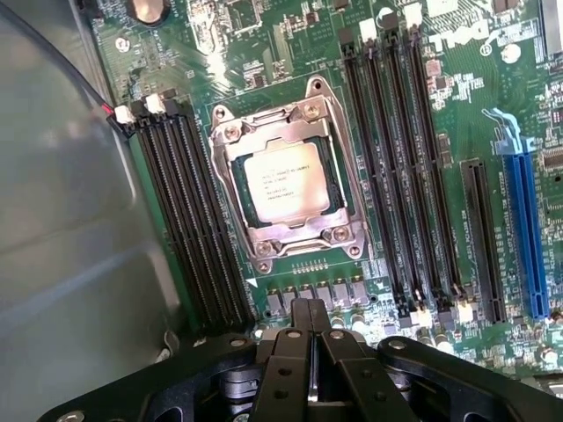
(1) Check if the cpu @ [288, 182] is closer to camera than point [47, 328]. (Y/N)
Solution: N
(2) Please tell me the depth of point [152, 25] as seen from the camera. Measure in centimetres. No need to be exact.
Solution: 19 centimetres
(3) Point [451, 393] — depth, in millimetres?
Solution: 84 millimetres
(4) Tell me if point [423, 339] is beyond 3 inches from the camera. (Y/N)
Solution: Y
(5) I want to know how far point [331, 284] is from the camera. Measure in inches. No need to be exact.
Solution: 8 inches
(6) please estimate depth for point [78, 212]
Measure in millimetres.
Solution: 169 millimetres
